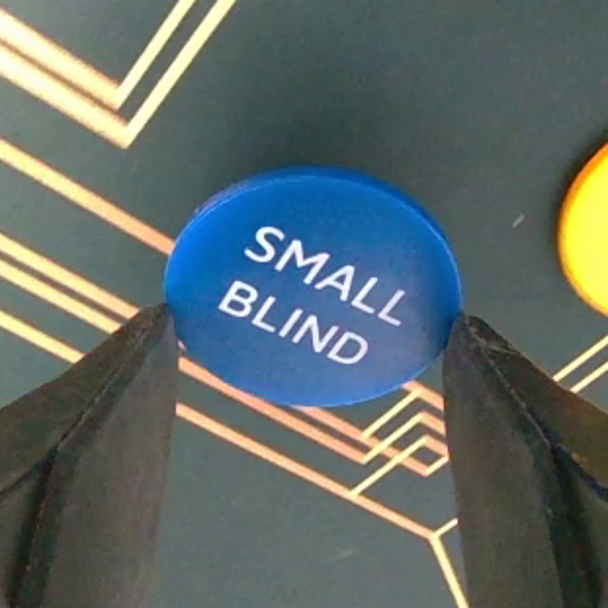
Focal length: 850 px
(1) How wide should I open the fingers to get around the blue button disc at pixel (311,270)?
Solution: I'd estimate 0.048 m.
